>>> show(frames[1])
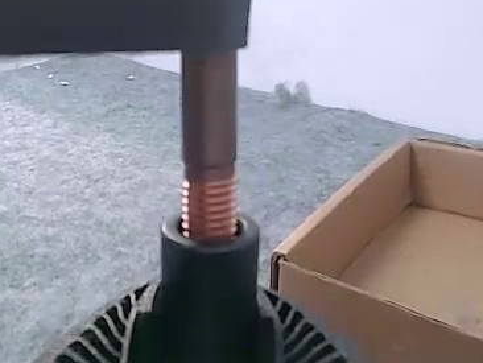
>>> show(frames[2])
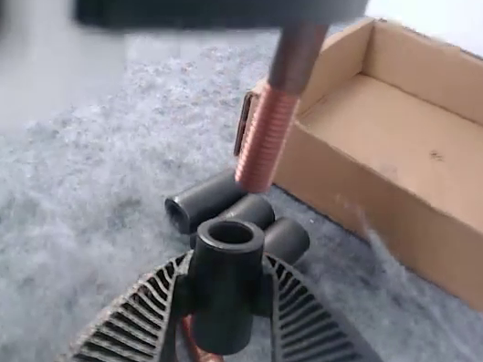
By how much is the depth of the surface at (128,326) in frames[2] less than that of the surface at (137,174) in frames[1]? 319 millimeters.
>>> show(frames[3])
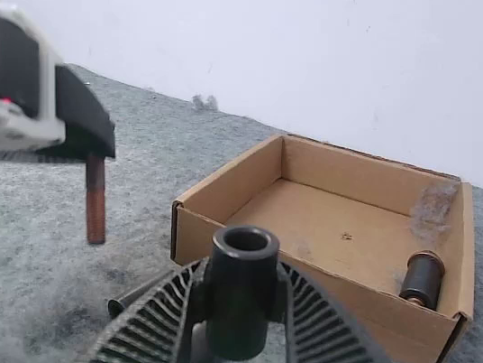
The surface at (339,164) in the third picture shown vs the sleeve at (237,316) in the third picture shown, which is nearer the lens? The sleeve at (237,316) in the third picture shown.
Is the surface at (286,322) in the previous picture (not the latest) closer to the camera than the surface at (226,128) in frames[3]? Yes.
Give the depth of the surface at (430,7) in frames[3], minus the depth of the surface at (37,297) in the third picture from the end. 100 millimeters.
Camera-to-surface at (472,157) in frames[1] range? 336 millimeters.
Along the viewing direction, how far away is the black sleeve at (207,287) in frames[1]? 110 millimeters.
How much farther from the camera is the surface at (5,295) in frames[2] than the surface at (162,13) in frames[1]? 74 millimeters.
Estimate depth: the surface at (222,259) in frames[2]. 108 millimeters.
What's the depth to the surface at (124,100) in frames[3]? 547 millimeters.
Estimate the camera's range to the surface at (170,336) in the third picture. 92 millimeters.
